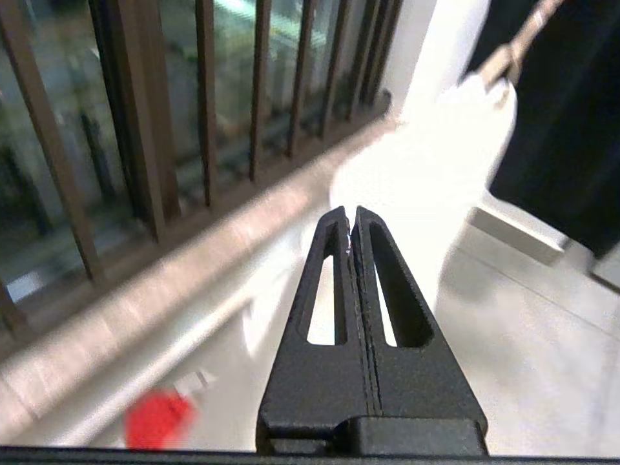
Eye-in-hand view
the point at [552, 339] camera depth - 114.3 centimeters.
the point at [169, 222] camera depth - 79.7 centimeters.
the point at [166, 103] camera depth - 64.2 centimeters.
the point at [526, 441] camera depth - 93.1 centimeters.
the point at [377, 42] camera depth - 110.2 centimeters.
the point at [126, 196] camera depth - 74.6 centimeters.
